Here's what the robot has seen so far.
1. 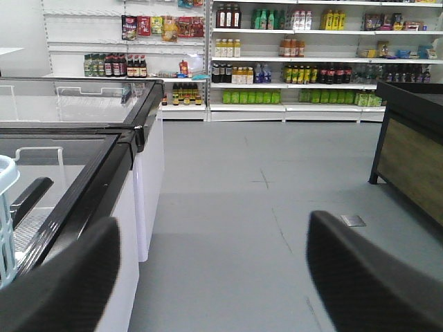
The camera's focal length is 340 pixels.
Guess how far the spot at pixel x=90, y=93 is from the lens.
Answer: 1.49 metres
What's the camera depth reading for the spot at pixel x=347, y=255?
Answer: 0.10 metres
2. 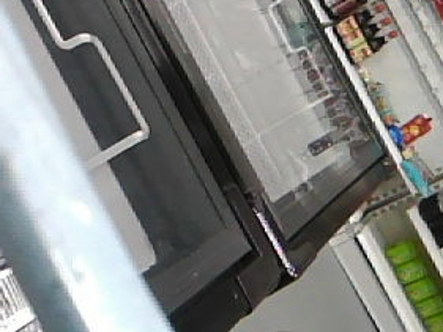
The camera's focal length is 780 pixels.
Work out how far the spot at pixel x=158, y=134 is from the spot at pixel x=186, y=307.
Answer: 0.21 metres
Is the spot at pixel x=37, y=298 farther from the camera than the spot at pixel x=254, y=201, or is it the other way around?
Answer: The spot at pixel x=254, y=201
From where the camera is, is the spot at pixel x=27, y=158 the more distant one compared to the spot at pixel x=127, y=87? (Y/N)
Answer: N
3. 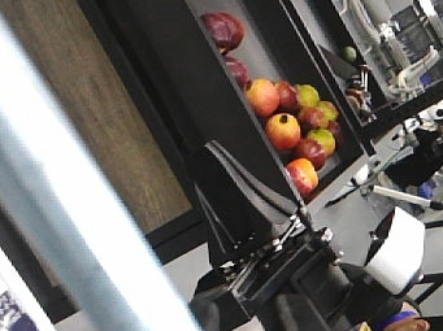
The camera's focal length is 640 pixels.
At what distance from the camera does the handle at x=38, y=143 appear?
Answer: 0.05 metres
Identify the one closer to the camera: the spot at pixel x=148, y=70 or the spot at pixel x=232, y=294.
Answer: The spot at pixel x=232, y=294
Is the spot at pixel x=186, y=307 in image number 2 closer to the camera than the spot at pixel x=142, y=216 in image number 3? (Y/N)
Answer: Y
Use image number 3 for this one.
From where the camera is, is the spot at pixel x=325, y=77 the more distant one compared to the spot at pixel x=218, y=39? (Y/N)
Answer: Y
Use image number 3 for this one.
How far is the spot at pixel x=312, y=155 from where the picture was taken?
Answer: 1.34 metres
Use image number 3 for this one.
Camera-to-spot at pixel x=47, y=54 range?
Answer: 1.31 metres
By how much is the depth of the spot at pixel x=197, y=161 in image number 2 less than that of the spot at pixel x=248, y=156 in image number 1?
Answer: 2.21 metres
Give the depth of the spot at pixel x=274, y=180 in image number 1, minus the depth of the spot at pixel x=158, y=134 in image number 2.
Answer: 1.79 metres
